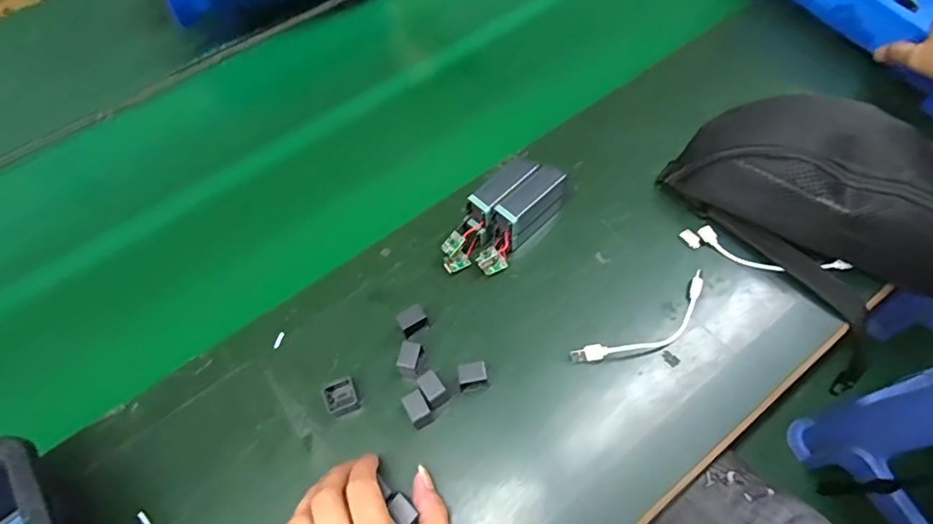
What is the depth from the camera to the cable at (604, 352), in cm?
44.7
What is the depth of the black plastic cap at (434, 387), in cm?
42.5
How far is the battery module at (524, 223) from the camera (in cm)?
49.0
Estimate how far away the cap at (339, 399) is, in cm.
43.3
